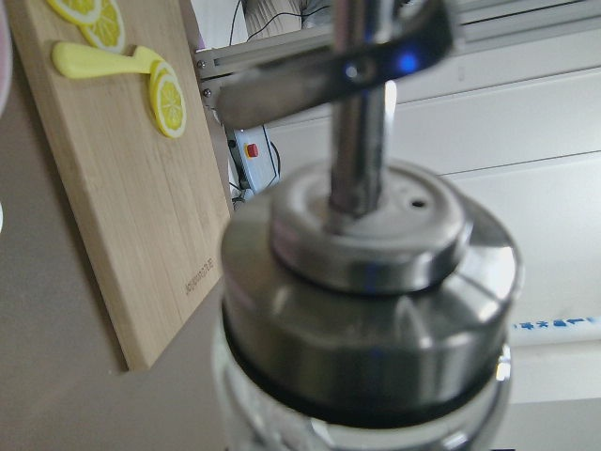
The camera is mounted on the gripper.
I want to know how far point <53, 398> is from the camera. Point <53, 398> appears at a camera distance of 0.256 metres.
Tell me the distance from the viewpoint to point <305, 76>. Relative to the camera, point <305, 76> sits at a depth of 0.103 metres.
If I'm looking through this camera, how far away is point <110, 338>? The range from the camera to point <110, 338> is 0.313 metres.
which is nearer, point <206, 199> or point <125, 237> Looking at point <206, 199> and point <125, 237>, the camera sits closer to point <125, 237>.
What distance is there between point <125, 237> and point <206, 199>? A string stretched from point <125, 237> to point <206, 199> would measure 0.156 metres.
What distance is there between point <305, 76> and point <169, 240>? Point <305, 76> and point <169, 240> are 0.307 metres apart.
Is point <113, 436> more remote from the camera than point <169, 240>? Write 1 for yes and 0 for no. 0
In the actual world, point <110, 338> is how far from point <113, 436>? Measured in 3D, the distance from point <110, 338> to point <113, 436> is 0.066 metres.
